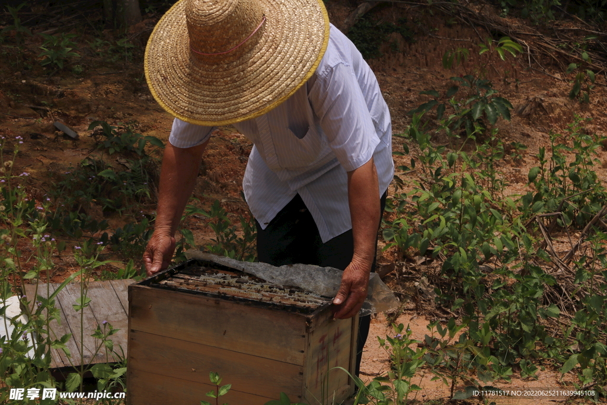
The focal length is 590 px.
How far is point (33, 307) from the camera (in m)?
2.654
